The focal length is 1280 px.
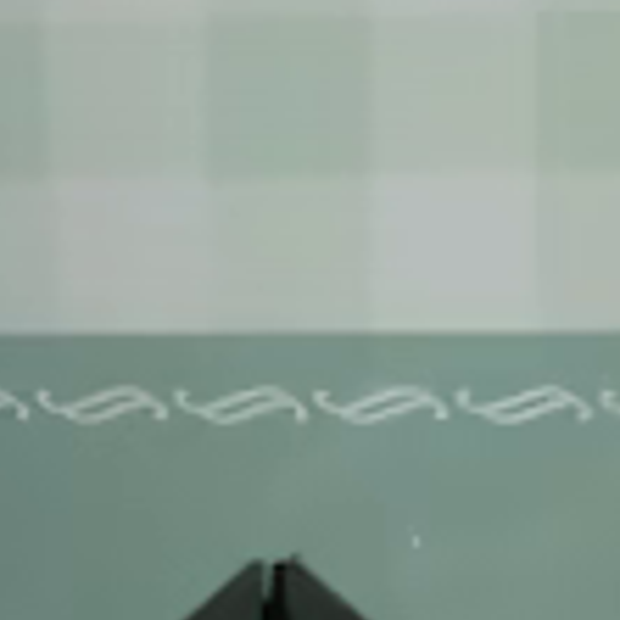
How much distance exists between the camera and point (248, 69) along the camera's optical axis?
0.340m

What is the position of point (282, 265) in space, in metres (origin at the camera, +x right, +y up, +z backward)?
(-0.008, 0.012, -0.342)

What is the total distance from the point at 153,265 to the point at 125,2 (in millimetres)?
70

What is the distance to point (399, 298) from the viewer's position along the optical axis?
0.341 metres

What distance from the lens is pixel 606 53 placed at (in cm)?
33.5

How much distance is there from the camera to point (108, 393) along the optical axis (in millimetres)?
346

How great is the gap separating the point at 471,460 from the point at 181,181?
4.23 inches

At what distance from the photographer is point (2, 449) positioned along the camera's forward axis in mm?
347

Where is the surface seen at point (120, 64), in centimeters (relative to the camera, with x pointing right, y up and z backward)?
(-5.1, 6.5, -34.1)

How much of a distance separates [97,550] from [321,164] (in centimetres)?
12.1

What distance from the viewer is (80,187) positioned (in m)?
0.344

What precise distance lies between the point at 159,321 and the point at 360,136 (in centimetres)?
7.3

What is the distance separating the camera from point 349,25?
0.338 metres

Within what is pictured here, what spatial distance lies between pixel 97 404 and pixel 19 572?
0.052 m

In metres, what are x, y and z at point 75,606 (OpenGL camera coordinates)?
(-0.064, -0.082, -0.348)

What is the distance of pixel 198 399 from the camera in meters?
0.345

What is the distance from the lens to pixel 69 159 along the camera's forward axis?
343 mm

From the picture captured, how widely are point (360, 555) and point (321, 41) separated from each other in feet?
0.449
